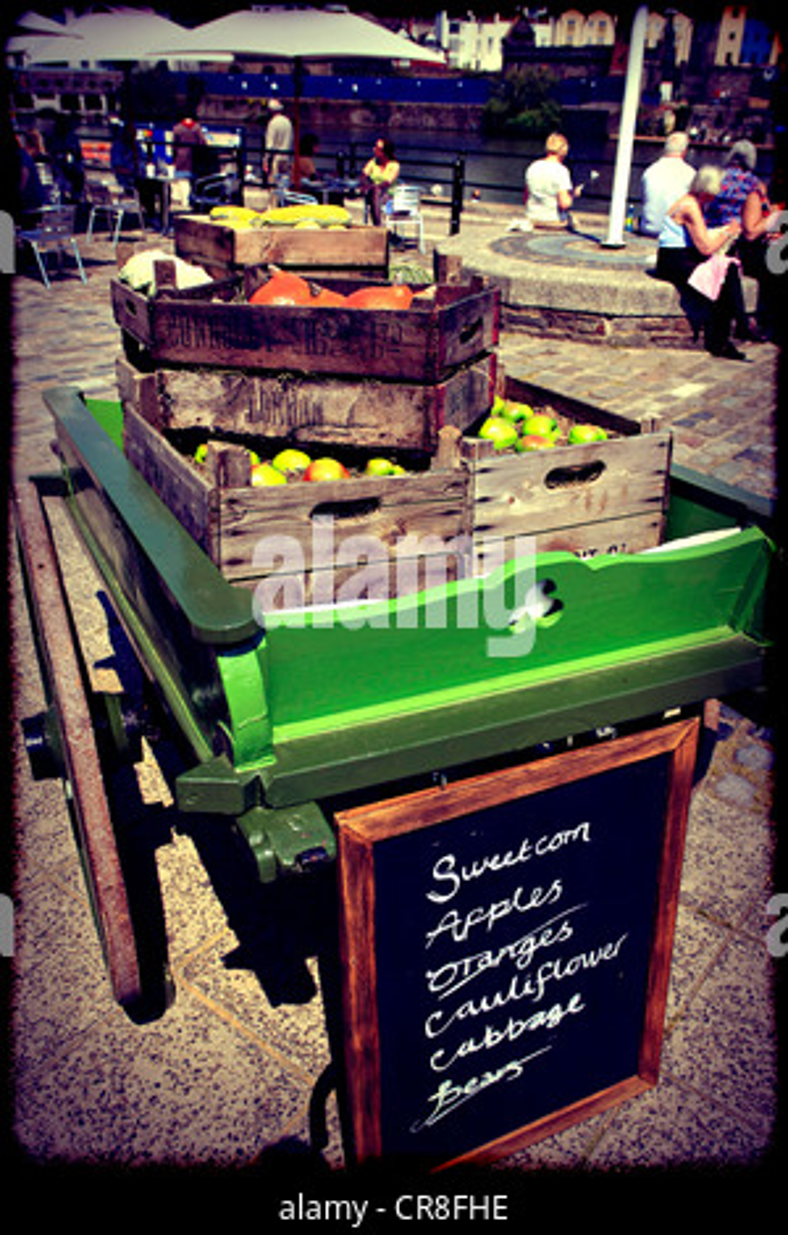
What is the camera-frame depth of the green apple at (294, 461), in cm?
254.1
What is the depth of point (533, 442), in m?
2.555
